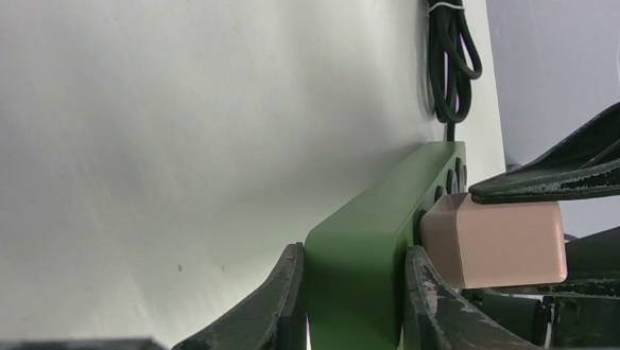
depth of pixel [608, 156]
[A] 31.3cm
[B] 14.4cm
[B] 14.4cm
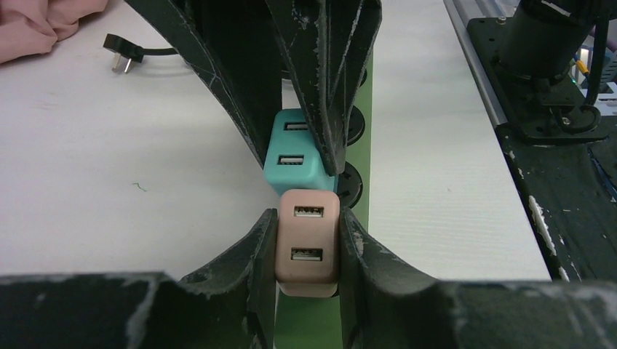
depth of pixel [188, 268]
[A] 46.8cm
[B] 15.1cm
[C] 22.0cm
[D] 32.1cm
[C] 22.0cm
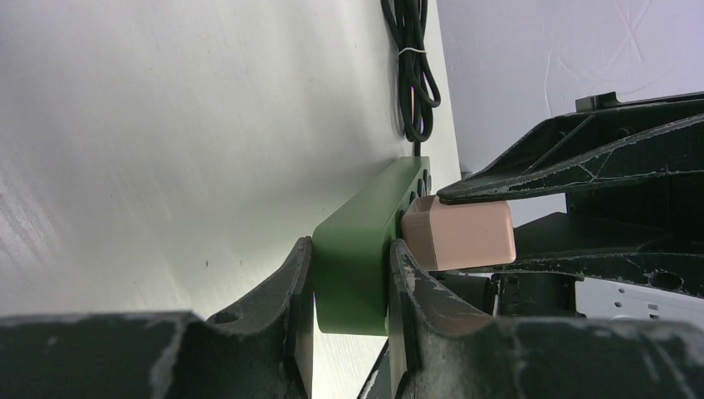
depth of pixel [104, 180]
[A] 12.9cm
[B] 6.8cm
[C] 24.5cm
[A] 12.9cm
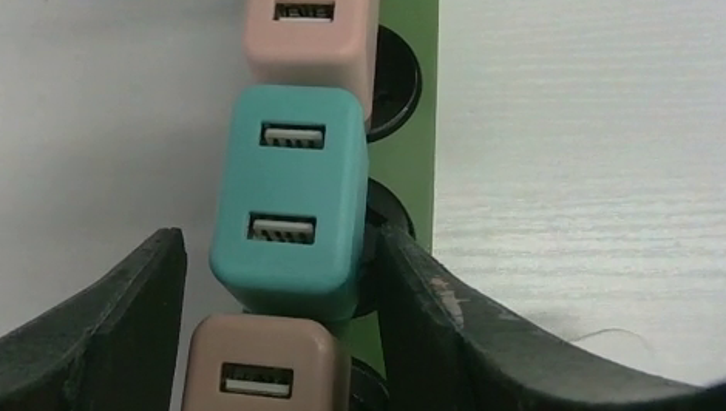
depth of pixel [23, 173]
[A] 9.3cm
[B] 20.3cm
[B] 20.3cm
